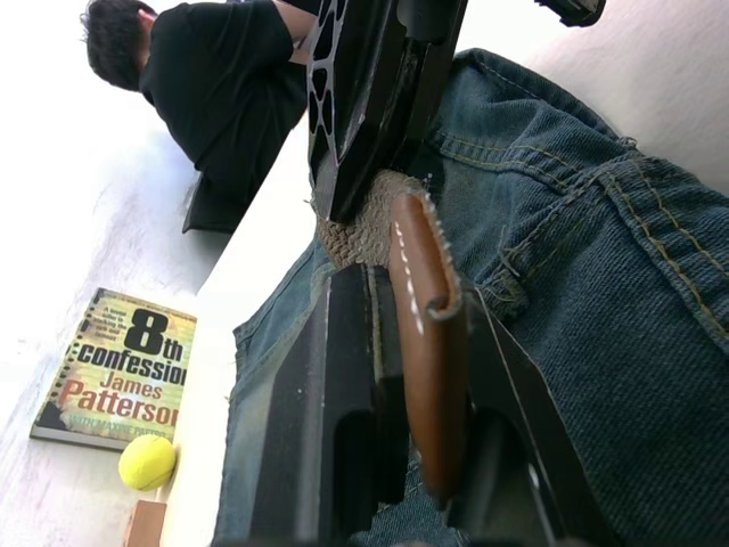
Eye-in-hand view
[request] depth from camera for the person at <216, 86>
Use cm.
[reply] Estimated at 89.9 centimetres.
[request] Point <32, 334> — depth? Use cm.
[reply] Approximately 64.5 centimetres.
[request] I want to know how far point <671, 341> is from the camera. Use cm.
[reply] Depth: 11.2 centimetres.
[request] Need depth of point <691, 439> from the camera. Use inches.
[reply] Estimated at 4.0 inches.
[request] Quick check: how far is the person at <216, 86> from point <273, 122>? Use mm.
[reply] That's roughly 134 millimetres.
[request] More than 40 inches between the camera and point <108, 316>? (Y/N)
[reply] N.
